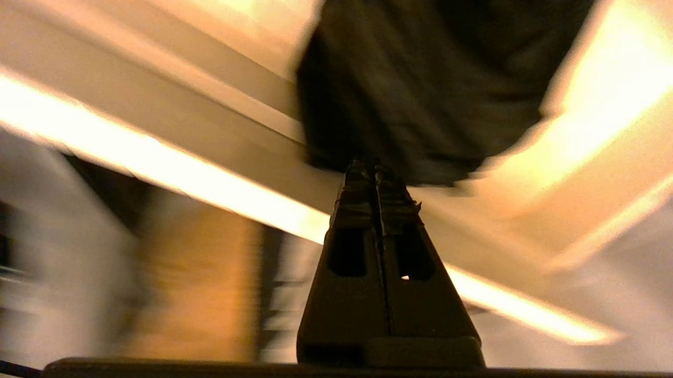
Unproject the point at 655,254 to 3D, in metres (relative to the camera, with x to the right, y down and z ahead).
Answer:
(0.621, 0.125, 0.649)

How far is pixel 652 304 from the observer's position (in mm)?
641

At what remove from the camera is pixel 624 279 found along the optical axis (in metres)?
0.680

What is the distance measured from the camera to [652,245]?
65.4 cm

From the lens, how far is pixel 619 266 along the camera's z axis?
2.279ft

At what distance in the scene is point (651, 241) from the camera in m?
0.657

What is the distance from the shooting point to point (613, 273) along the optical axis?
2.284 feet

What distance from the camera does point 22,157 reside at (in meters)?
0.294

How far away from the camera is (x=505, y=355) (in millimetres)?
788

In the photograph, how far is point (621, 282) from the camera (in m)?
0.683
